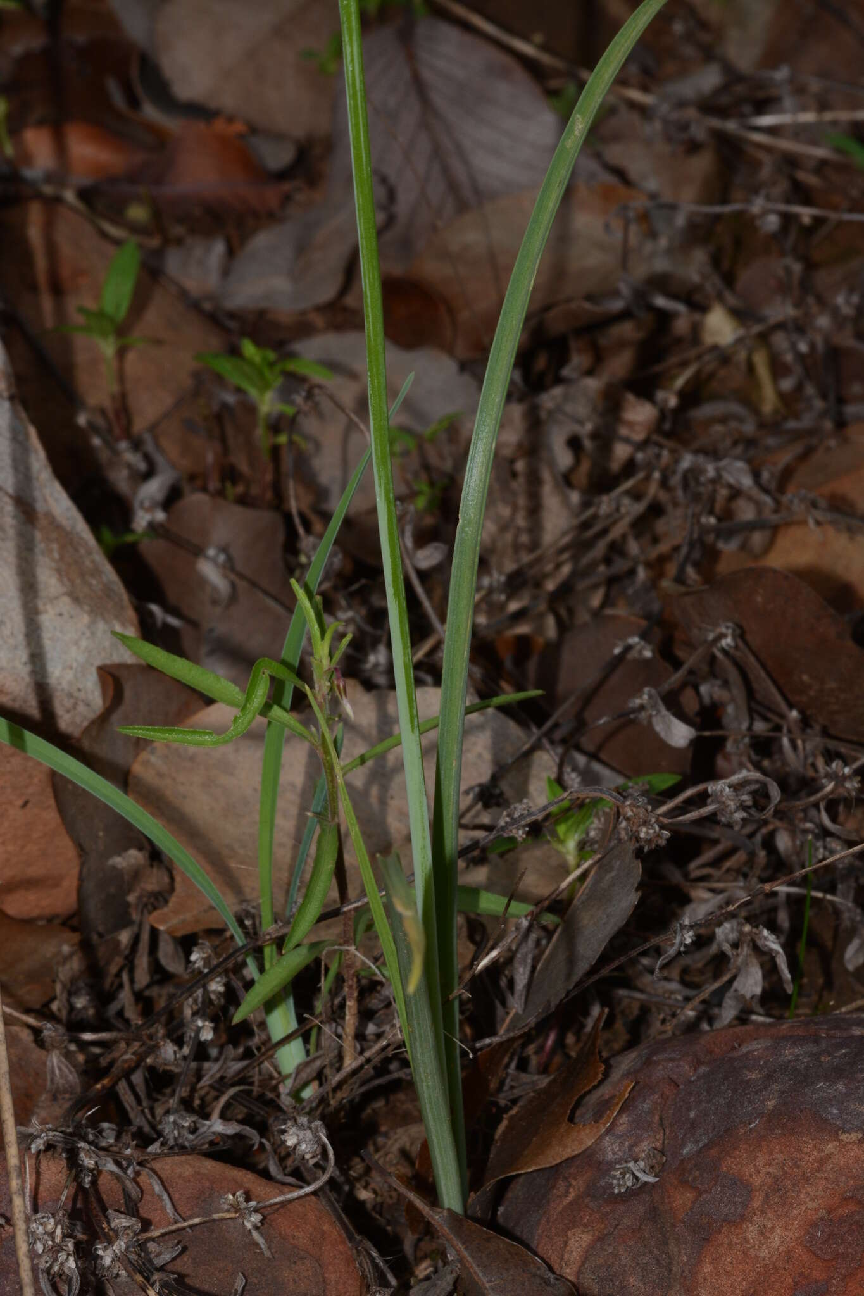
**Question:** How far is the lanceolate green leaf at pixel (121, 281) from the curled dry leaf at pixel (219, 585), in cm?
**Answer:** Approx. 8.6 cm.

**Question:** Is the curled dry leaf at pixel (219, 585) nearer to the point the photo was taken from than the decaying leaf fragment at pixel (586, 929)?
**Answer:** No.

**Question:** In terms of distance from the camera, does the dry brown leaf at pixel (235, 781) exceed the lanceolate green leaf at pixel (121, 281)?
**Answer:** No.

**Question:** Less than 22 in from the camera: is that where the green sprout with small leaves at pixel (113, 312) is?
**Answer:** Yes.

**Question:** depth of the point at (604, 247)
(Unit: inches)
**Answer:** Approx. 15.0 in.

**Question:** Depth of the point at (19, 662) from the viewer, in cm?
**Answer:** Approx. 27.3 cm.

